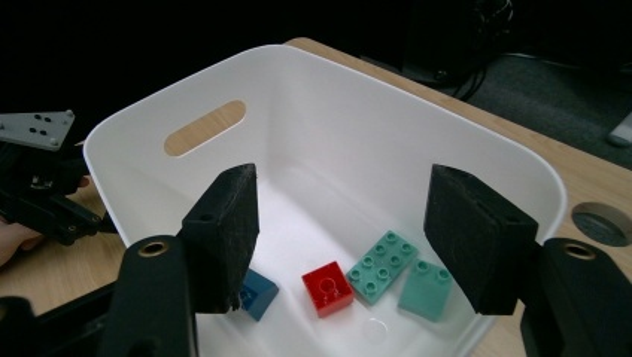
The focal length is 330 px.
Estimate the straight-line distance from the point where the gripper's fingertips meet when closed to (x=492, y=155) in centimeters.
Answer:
11.9

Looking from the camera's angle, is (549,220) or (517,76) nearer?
(549,220)

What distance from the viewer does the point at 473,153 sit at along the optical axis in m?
0.196

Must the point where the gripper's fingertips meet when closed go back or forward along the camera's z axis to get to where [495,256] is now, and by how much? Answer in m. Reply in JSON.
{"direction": "back", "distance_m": 0.040}

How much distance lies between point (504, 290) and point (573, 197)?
0.321m

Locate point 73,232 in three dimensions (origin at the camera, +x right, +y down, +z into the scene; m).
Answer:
(-0.216, 0.049, 0.288)

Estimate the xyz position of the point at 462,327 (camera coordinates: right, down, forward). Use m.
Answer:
(0.105, 0.107, 0.230)

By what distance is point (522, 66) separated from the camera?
1584 mm

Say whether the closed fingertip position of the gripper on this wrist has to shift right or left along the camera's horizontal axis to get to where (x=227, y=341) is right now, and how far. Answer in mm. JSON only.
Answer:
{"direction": "left", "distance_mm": 78}

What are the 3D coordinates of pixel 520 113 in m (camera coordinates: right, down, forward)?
(0.869, -0.273, 1.359)

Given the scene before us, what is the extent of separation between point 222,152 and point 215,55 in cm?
51.8

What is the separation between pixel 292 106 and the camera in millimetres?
319

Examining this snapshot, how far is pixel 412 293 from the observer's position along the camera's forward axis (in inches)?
9.79

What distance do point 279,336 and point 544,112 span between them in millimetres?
1526

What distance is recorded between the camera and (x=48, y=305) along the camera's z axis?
30.2 centimetres

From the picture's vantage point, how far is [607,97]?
1.361m

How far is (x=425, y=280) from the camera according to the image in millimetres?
248

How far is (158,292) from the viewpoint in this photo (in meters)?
0.055

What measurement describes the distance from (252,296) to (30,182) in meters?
0.232

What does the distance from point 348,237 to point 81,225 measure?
0.250 metres

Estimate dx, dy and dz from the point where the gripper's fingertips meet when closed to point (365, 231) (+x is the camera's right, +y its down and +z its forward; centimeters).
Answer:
(4.0, 4.5, 20.0)

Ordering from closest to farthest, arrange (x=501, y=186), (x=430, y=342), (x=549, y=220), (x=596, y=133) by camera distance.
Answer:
1. (x=549, y=220)
2. (x=501, y=186)
3. (x=430, y=342)
4. (x=596, y=133)

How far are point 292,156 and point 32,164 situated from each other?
24.2cm

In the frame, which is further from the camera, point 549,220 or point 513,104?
point 513,104

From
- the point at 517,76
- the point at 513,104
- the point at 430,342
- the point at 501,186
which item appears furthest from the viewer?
the point at 517,76

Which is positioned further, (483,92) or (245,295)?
(483,92)

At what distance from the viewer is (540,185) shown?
0.163 metres
